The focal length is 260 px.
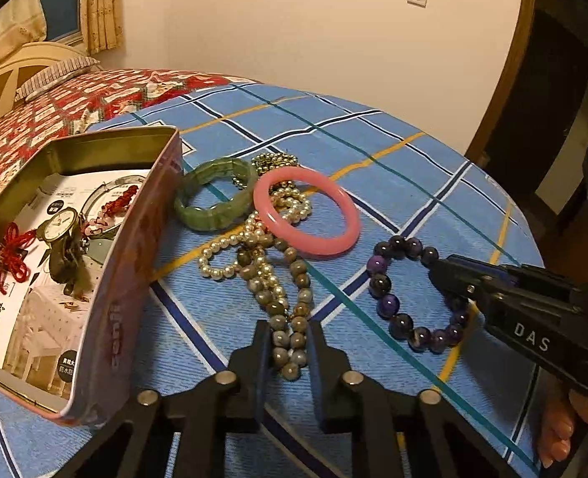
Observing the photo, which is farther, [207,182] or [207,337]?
[207,182]

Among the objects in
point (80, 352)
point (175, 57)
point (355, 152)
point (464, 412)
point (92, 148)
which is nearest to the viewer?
point (80, 352)

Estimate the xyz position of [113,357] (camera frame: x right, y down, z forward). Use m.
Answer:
(-0.076, 0.048, 0.080)

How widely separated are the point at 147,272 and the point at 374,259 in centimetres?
13.8

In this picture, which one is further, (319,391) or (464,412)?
(464,412)

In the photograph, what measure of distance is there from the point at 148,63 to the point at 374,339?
258.3cm

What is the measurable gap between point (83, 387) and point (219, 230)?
0.127 meters

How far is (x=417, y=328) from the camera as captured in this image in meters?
0.128

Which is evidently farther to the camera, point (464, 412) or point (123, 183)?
point (123, 183)

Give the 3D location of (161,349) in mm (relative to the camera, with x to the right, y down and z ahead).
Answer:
(-66, 54, 107)

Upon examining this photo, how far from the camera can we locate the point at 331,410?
0.062m

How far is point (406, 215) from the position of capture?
0.656 feet

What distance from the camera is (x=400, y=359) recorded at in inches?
4.75

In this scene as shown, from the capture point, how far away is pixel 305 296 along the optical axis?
5.38 inches

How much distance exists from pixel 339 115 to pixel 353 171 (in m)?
0.131

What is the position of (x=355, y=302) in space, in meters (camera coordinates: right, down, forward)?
(0.036, 0.036, 0.143)

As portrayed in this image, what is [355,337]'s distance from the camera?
5.03 inches

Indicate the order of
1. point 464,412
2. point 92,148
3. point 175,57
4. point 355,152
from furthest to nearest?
point 175,57 → point 355,152 → point 92,148 → point 464,412

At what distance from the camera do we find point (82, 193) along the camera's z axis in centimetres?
16.5

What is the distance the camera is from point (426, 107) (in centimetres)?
95.7

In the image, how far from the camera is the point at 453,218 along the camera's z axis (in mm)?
208

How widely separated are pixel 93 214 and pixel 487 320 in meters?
0.260

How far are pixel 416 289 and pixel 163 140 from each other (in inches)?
8.56
